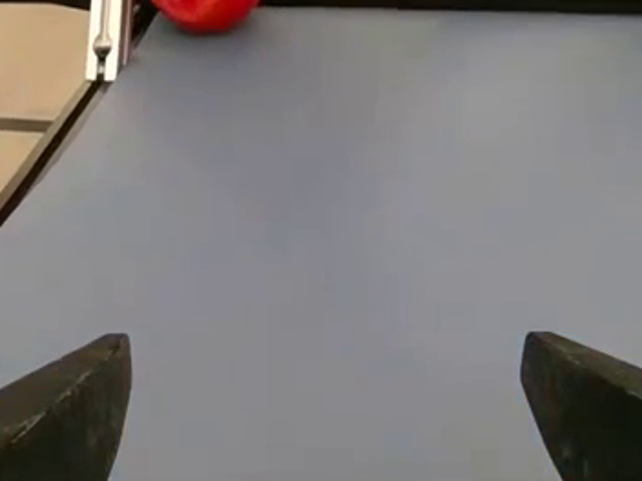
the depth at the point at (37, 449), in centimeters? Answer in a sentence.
The distance between the lens and the point at (37, 449) is 6.9 cm.
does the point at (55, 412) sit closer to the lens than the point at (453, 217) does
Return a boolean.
true
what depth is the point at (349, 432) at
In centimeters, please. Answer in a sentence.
The range from the camera to the point at (349, 432) is 17.8 cm.
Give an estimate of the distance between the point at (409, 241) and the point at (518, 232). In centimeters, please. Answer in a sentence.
A straight line from the point at (409, 241) to the point at (518, 232) would be 4.4 cm long.
